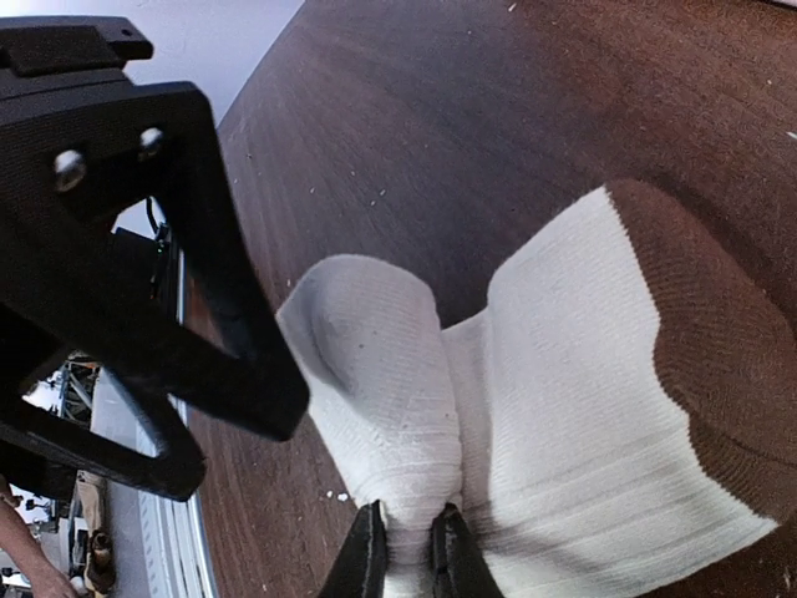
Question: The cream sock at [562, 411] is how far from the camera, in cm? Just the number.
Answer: 7.7

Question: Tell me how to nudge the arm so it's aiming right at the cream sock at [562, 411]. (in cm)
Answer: 2.9 right, then 3.5 up

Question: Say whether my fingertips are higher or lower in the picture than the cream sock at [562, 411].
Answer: lower

